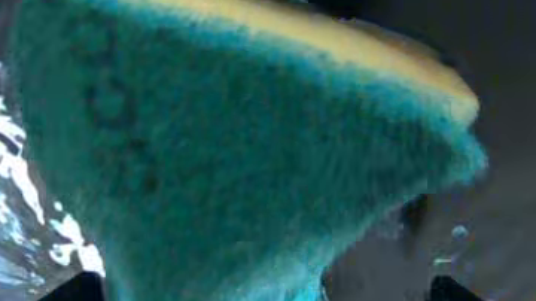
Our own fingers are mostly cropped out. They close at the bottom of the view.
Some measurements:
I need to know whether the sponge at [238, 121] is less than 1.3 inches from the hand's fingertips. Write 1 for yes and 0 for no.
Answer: 0
